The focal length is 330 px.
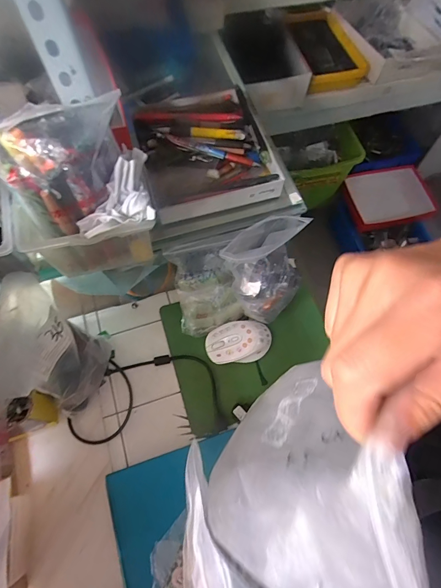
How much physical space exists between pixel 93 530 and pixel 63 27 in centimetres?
56.8

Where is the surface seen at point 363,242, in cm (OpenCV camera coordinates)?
(59.0, -21.3, 137.6)

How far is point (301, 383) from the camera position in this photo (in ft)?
0.914

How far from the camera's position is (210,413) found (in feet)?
1.636

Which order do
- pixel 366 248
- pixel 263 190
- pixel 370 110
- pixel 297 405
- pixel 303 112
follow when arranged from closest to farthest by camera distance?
pixel 297 405 < pixel 263 190 < pixel 303 112 < pixel 370 110 < pixel 366 248

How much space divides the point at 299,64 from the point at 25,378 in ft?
3.287

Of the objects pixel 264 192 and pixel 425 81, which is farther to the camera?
pixel 425 81

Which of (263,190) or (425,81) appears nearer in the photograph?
(263,190)

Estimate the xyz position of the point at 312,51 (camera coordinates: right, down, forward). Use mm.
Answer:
(282, -746, 1027)

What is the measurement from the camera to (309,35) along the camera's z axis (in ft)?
3.440

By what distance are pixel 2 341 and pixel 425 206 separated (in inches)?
63.04

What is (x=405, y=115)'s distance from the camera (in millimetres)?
1208

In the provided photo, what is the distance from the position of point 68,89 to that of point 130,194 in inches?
3.93

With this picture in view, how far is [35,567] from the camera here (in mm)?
420

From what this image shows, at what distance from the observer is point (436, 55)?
919mm

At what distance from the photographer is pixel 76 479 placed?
1.555 feet

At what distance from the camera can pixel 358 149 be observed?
133.9 centimetres

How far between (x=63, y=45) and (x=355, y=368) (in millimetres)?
317

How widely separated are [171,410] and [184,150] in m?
0.372

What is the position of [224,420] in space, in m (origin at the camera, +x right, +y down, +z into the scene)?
(0.005, 0.188, 0.495)

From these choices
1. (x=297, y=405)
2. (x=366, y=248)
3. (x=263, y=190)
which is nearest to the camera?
(x=297, y=405)

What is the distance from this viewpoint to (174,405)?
1.652ft
